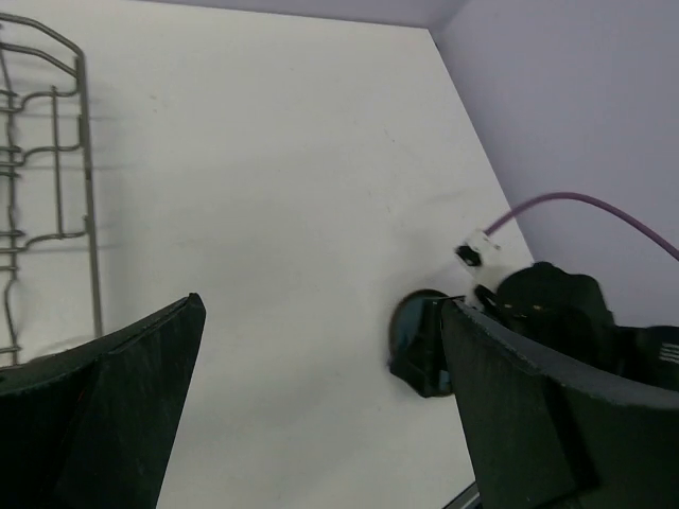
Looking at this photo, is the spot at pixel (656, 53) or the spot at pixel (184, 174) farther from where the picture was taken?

spot at pixel (656, 53)

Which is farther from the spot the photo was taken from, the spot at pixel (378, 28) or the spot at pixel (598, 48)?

spot at pixel (378, 28)

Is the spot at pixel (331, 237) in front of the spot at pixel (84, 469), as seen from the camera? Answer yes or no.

no

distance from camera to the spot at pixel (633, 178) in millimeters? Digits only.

604

